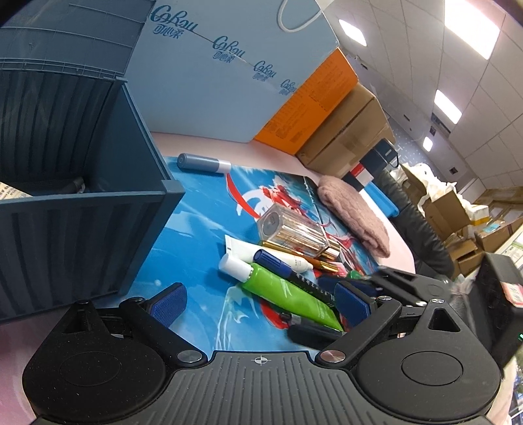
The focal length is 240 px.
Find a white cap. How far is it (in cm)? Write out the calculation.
Pixel: (233, 266)
Endpoints: (220, 260), (250, 275)
Span in pixels = sqrt((250 - 220)^2 + (275 - 260)^2) = 34 px
True span: about 2.8 cm
Distance = focal length * true span / span in pixels = 240 * 2.8 / 34 = 19.8 cm
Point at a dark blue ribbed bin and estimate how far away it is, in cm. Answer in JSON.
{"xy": [69, 117], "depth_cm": 11.1}
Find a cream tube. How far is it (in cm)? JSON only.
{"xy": [242, 250], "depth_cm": 22.0}
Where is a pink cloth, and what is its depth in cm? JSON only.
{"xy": [336, 195], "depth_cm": 52.1}
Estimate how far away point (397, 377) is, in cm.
4.5
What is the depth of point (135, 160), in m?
0.107
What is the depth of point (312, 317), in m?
0.215
